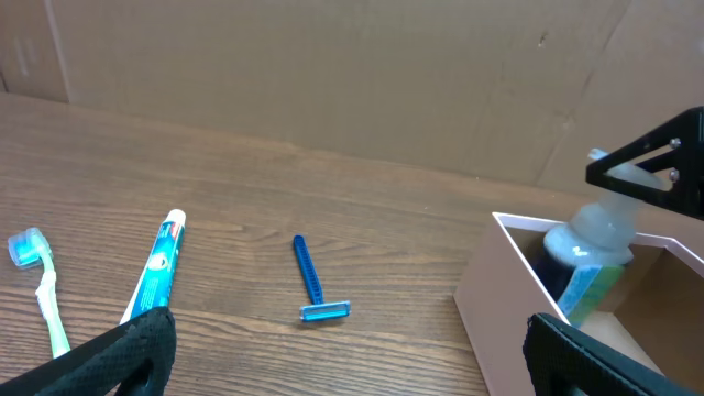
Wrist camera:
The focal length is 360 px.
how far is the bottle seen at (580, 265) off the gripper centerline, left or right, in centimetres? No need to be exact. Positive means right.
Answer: 18
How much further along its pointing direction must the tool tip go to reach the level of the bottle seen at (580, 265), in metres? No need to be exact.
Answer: 0.16
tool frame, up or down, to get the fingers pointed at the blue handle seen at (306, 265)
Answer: down
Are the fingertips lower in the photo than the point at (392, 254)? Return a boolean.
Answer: true
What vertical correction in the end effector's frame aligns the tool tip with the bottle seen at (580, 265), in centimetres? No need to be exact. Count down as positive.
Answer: 10
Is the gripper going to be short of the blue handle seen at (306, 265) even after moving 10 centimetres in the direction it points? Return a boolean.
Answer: true
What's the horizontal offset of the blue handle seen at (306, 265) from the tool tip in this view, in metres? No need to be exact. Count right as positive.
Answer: -0.05
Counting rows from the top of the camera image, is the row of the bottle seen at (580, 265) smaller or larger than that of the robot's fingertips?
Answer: smaller
